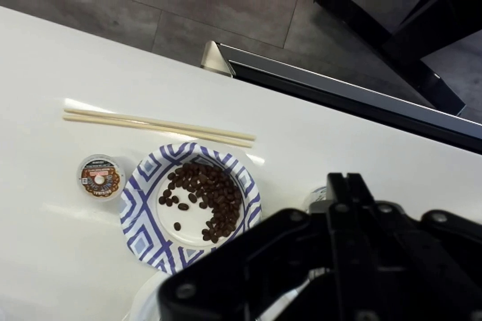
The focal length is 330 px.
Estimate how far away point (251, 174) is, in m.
0.39
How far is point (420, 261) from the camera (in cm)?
9.1
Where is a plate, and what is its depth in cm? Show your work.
Position in the image: (168, 248)
Edge pixels: (125, 236), (242, 164)
Size in the image = sqrt((242 - 125)^2 + (236 - 164)^2) = 137 px
True size: about 14.9 cm
Distance from the camera = focal length * true size / size in the image = 330 * 14.9 / 137 = 35.9 cm
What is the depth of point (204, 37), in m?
1.18
